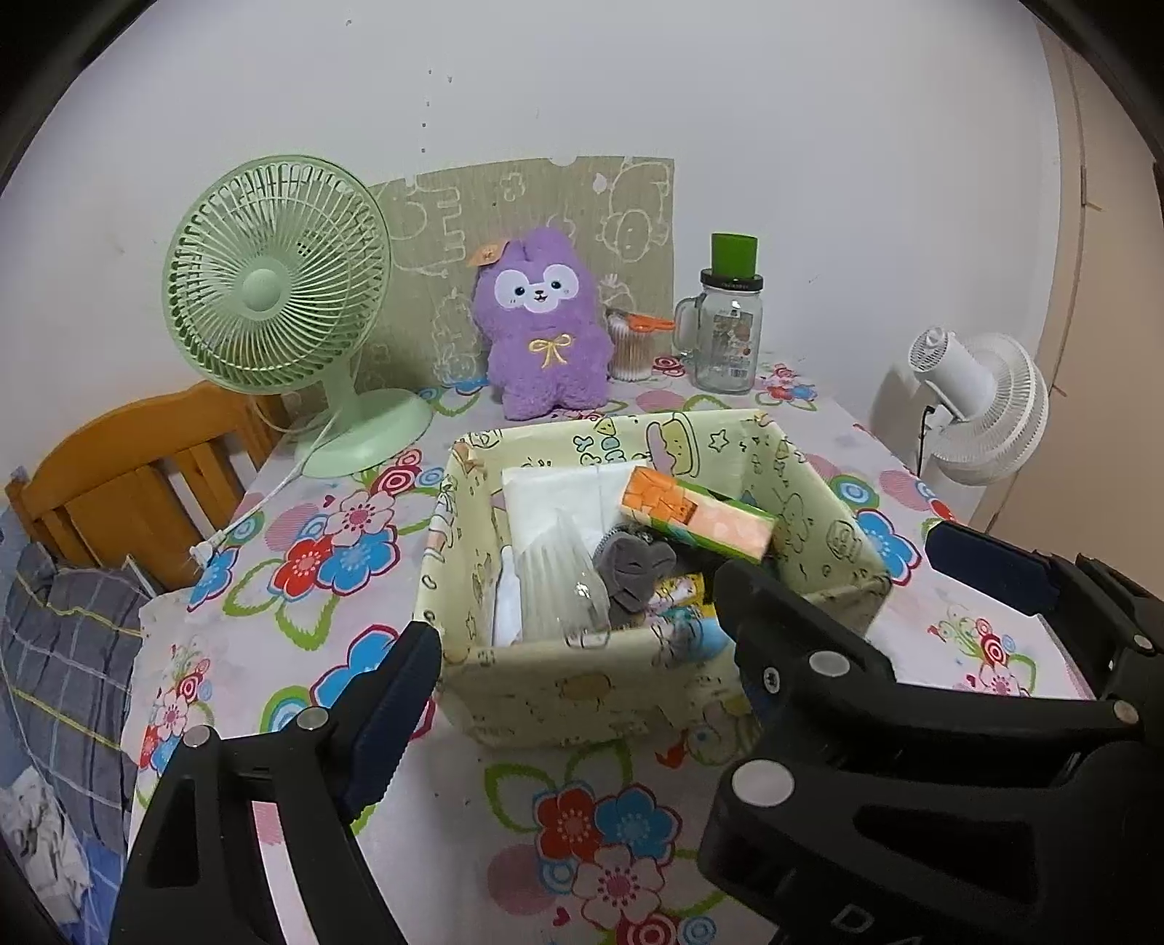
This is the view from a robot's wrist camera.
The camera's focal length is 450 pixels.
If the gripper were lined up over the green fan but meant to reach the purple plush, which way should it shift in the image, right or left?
right
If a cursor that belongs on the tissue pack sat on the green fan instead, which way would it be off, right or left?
left
